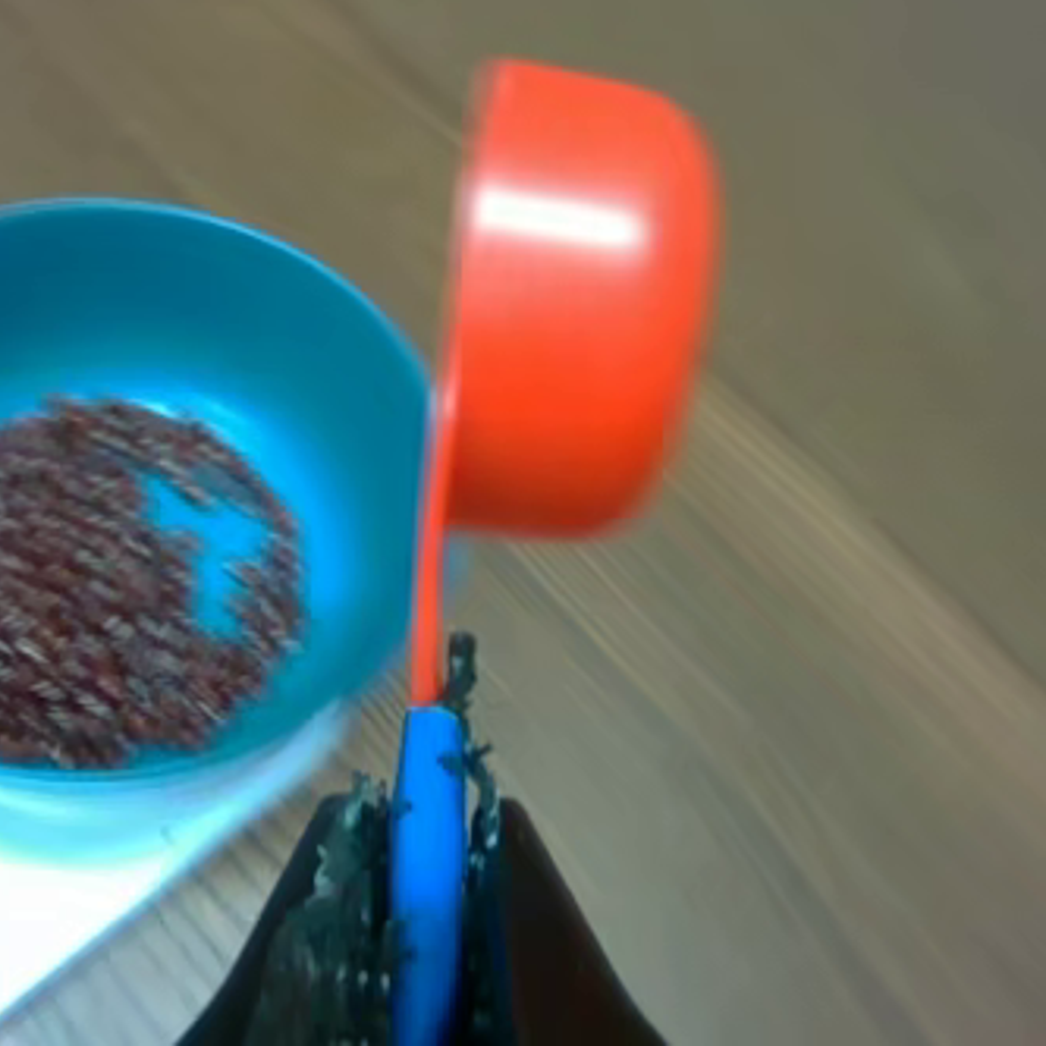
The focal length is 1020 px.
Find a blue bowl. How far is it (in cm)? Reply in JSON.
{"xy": [89, 296], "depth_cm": 30.5}
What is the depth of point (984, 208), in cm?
36.1
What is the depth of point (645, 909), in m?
0.325
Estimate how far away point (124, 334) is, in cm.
31.7
